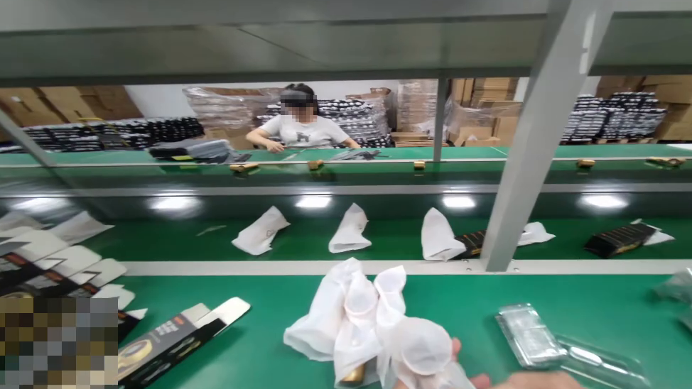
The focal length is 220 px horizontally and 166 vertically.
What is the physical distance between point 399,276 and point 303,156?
1218 millimetres

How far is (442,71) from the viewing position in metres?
0.781

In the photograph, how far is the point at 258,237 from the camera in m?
0.530

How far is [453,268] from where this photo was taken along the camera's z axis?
0.379 meters

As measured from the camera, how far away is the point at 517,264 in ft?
1.153

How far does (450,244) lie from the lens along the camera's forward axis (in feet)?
1.257

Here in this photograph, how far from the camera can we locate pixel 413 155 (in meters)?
1.195

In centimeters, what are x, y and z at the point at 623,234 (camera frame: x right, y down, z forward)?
(53.8, 10.4, 32.3)

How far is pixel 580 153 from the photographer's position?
118.5cm

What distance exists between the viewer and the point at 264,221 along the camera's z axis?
1.878ft

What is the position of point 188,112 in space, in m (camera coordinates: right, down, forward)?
(-3.023, -2.171, 5.370)

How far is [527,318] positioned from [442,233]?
217mm

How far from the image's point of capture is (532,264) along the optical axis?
0.345 metres

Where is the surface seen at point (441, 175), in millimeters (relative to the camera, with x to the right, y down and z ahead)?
(498, -135, 1104)
